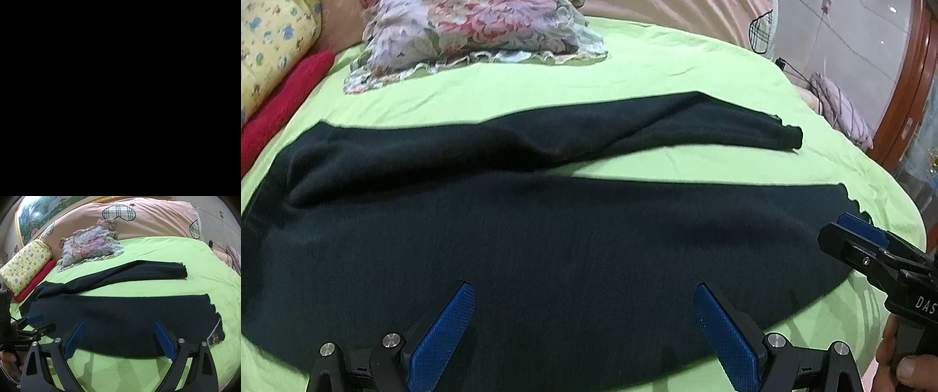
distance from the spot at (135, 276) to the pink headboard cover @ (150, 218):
47.7 cm
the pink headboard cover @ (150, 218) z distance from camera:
40.2 cm
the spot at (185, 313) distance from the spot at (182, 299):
3.2 cm
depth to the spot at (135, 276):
24.3 cm
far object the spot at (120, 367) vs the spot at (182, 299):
the spot at (182, 299)
